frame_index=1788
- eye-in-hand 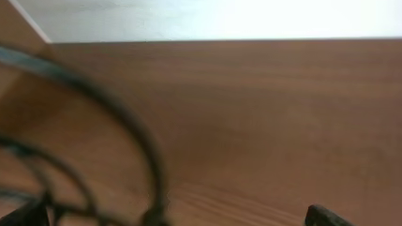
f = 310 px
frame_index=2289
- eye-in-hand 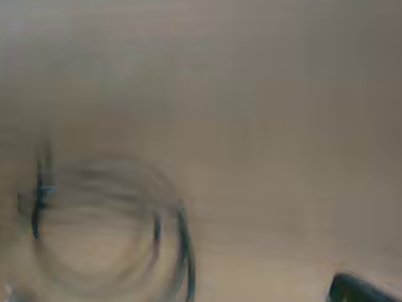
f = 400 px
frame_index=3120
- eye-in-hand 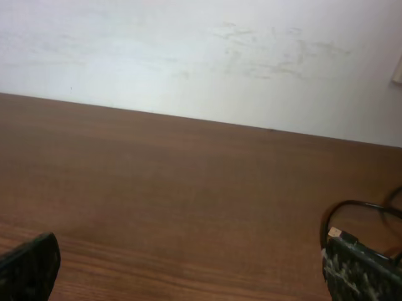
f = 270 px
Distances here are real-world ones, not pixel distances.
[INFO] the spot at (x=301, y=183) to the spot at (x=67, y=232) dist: 35.2 cm
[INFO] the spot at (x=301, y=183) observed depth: 45.1 cm
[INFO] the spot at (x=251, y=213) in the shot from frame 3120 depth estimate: 37.4 cm
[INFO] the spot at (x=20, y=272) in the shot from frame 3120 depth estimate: 7.2 cm
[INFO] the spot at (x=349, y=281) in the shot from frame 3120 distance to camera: 8.1 cm
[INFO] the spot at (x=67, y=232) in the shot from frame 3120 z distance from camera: 30.6 cm
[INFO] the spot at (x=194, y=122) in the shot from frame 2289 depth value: 45.3 cm
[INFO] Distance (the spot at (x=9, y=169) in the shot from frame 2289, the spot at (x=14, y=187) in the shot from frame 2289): 2.5 cm
